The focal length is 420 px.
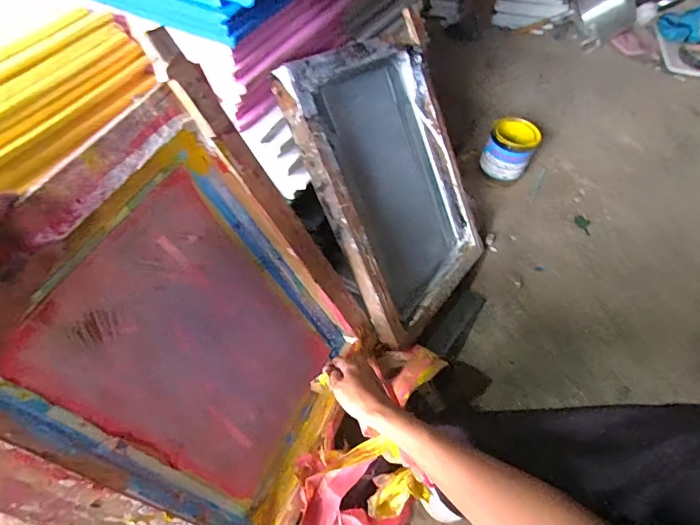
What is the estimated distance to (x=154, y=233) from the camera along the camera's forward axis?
1.349 ft

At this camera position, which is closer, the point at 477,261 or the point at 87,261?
the point at 87,261

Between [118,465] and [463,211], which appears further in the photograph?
[463,211]

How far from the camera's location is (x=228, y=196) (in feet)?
1.580

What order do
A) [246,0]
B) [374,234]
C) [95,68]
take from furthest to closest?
[374,234] > [95,68] > [246,0]

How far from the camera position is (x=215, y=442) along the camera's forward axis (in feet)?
1.556

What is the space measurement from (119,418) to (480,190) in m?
0.935

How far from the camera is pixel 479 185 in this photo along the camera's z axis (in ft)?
3.515

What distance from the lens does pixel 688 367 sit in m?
0.799

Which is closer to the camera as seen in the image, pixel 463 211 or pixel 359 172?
pixel 359 172

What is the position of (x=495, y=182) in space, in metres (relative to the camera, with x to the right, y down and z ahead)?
(0.364, -0.199, 1.051)

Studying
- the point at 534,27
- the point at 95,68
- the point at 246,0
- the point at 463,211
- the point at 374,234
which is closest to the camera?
the point at 246,0

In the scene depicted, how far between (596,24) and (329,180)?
4.278 feet

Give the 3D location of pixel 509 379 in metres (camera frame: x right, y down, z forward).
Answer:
(0.281, 0.206, 0.740)

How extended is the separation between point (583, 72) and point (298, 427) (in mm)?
1469

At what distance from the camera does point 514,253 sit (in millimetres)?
911

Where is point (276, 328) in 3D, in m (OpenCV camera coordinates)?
(-0.096, 0.087, 0.554)

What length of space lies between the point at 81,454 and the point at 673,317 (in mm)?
998

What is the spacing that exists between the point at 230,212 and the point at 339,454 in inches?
13.54

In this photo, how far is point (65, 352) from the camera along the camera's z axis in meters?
0.352

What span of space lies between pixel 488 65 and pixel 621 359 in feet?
3.869

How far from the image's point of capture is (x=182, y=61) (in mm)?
391

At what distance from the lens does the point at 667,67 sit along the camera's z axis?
1361mm
